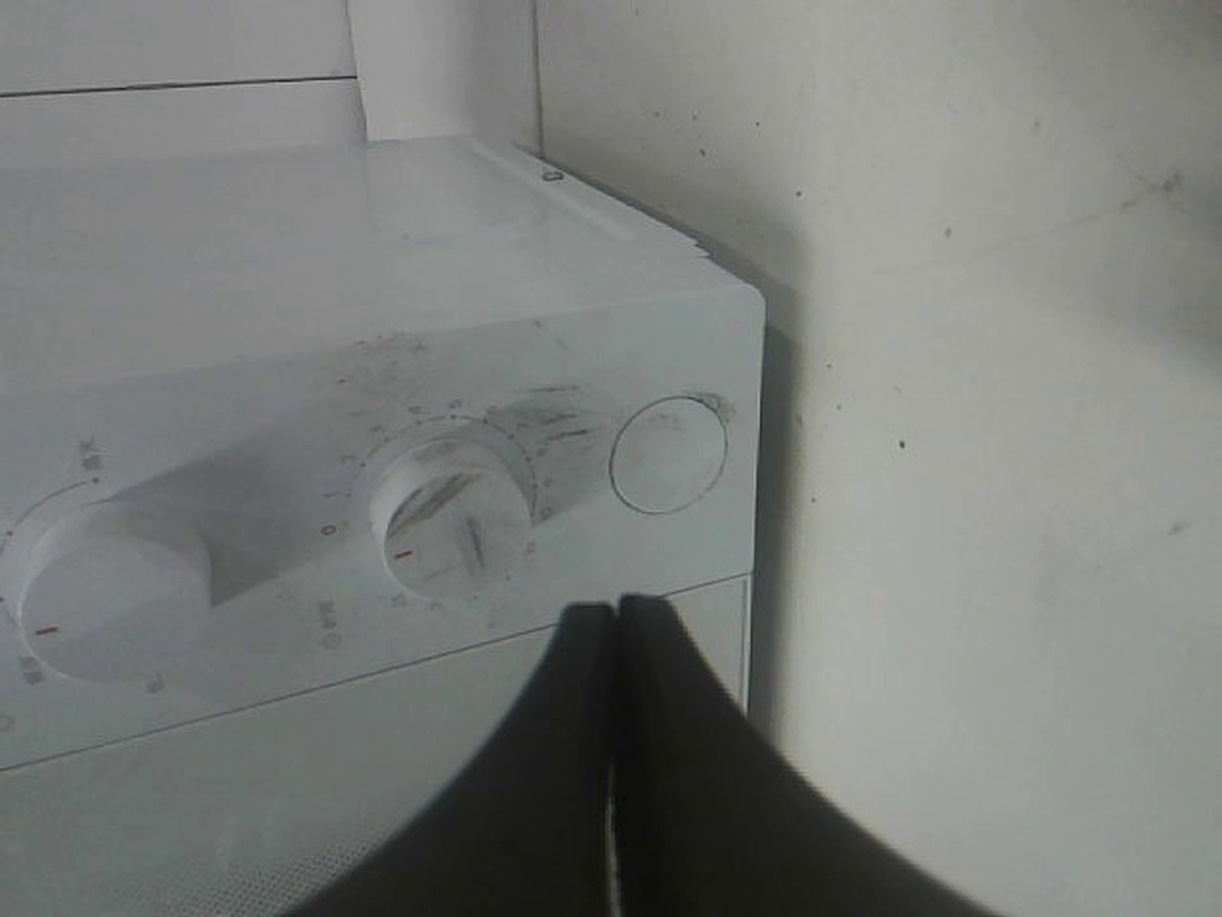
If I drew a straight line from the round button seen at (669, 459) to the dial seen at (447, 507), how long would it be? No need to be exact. Approx. 3 inches
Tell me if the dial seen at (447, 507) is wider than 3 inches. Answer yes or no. No
